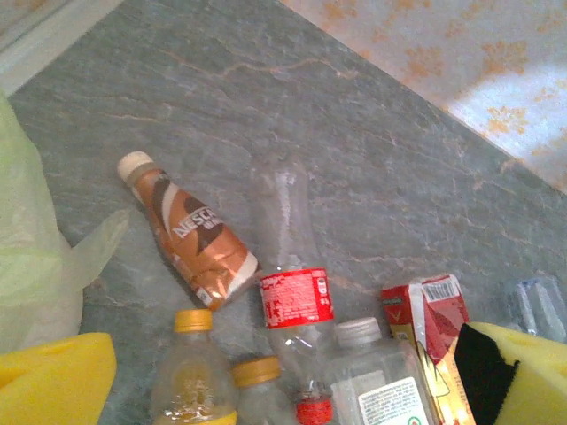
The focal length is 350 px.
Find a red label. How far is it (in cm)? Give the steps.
Position in the image: (296, 296)
Endpoints: (263, 303), (328, 293)
Size in the image = √((328 - 263)² + (303 - 293)²) = 66 px
Physical size ≈ 5.7 cm
Distance from the camera = focal length × physical size / size in the image = 350 × 5.7 / 66 = 30.2 cm
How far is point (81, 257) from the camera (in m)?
0.301
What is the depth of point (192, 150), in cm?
37.4
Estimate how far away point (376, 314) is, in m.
0.375
